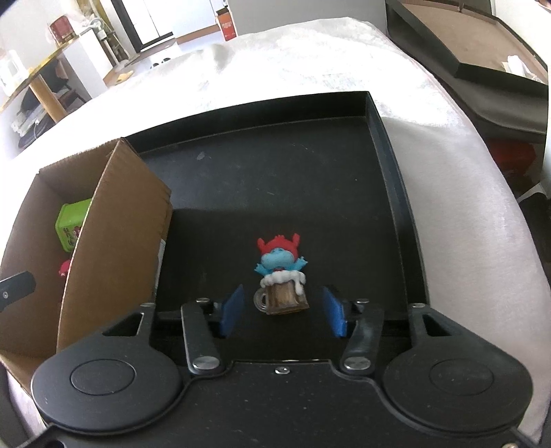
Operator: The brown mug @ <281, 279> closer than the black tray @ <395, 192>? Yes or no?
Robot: yes
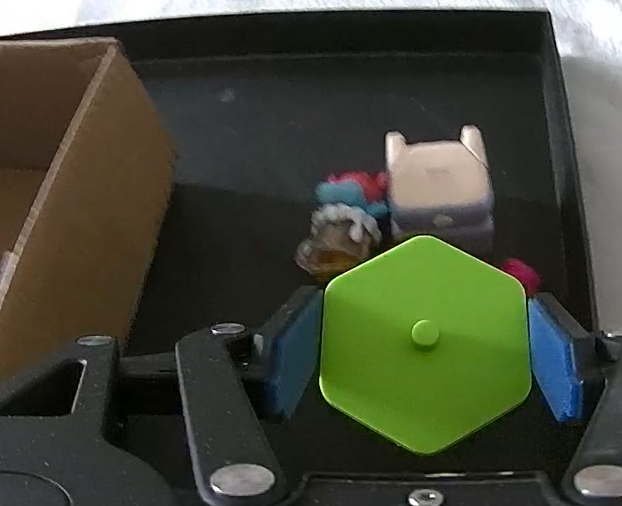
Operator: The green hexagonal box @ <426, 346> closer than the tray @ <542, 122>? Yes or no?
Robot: yes
